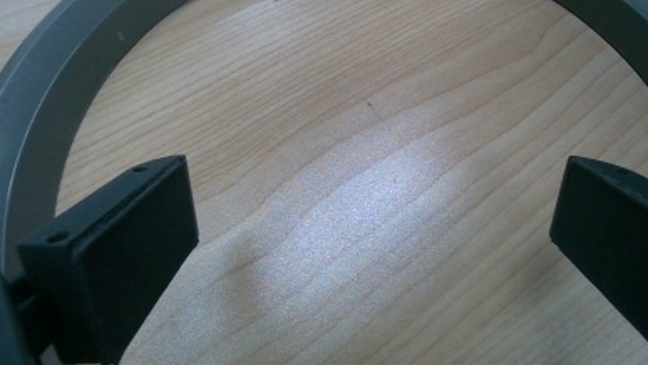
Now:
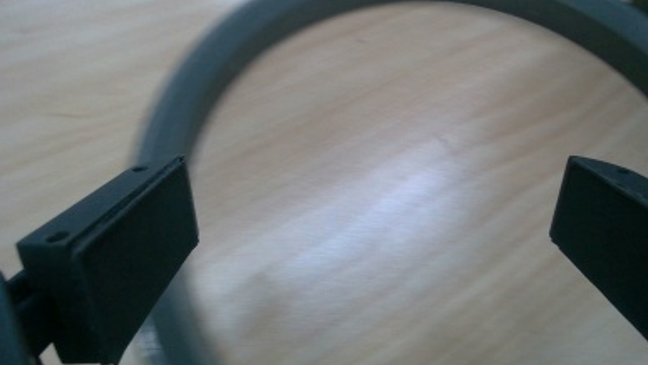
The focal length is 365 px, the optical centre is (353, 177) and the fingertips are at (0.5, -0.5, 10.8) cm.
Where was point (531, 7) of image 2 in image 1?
out of view
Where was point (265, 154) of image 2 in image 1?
[156, 136]
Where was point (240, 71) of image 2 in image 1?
[128, 41]
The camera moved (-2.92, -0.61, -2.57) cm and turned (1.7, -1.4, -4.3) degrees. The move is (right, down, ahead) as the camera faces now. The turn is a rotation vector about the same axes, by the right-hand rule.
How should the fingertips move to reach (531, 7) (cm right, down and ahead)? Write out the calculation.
Match in image 1: out of view, so can't triangulate
Depth ≈ 19.7 cm
Right of the camera ≈ 9.8 cm
Down from the camera ≈ -9.3 cm
Offset = (right, down, depth) - fingertips = (9.8, -9.3, 19.7) - (0.5, -0.5, 10.8) = (9.3, -8.8, 8.9) cm
Between the fingers? no
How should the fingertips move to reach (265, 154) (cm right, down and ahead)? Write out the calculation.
Match in image 1: (156, 136)
Lens distortion: small
Without the rotation = (156, 136) rotated by (-1.7, 1.4, 4.3) degrees = (171, 133)
Disparity in x = 171 - 265 = -94 px
Pixels from centre = 171 - 353 = -182 px
Depth = (focal length * move right - pixels from centre * move ahead) / disparity = (365 * (-2.92) - (-182) * (-2.57)) / (-94) = (-1065.8 - 467.74) / (-94) = -1533.54 / (-94) = 16.3 cm
Right of the camera = (x - centre x) * depth / focal length = (265 - 353) * 16.3 / 365 = -3.9 cm
Down from the camera = (y - centre y) * depth / focal length = (154 - 177) * 16.3 / 365 = -1.0 cm
Offset = (right, down, depth) - fingertips = (-3.9, -1.0, 16.3) - (0.5, -0.5, 10.8) = (-4.4, -0.5, 5.5) cm
Between the fingers? no
